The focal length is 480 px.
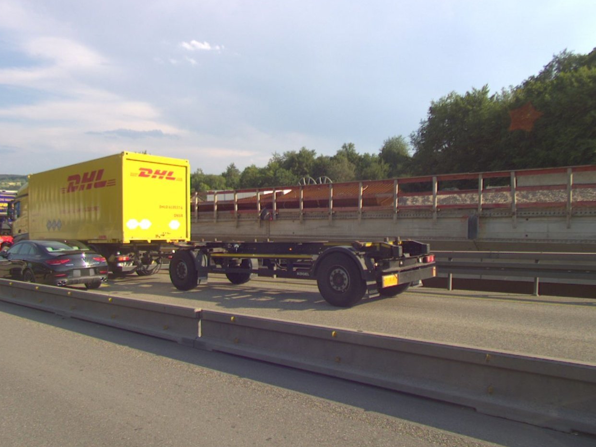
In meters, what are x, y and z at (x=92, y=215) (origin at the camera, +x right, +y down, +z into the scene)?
(-6.81, -0.26, 15.52)

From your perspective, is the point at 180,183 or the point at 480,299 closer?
the point at 480,299

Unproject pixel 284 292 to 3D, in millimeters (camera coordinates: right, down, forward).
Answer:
(-348, 1682, 11906)

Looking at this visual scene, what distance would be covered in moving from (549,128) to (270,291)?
56353 millimetres

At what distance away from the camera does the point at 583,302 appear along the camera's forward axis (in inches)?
388

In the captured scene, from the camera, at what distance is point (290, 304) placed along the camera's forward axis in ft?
32.5

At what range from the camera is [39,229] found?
18.3 metres

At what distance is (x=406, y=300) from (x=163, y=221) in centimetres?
866

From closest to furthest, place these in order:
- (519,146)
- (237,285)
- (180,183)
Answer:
(237,285) → (180,183) → (519,146)

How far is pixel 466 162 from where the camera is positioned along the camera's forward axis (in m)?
78.6

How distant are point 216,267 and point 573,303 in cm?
875

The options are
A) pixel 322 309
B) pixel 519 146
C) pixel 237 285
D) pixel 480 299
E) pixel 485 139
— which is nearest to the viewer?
pixel 322 309

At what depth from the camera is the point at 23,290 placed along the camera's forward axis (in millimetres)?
10081

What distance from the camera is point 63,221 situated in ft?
55.4

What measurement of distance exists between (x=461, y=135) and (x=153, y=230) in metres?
67.0

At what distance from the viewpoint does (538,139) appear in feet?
205

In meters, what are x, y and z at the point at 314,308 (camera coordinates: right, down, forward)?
(0.31, 1.61, 9.31)

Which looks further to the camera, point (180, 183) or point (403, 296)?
point (180, 183)

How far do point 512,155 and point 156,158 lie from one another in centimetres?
5849

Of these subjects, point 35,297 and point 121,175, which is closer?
point 35,297

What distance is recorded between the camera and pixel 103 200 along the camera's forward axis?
15.1 meters

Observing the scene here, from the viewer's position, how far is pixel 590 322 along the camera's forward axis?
763cm

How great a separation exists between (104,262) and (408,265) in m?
7.64
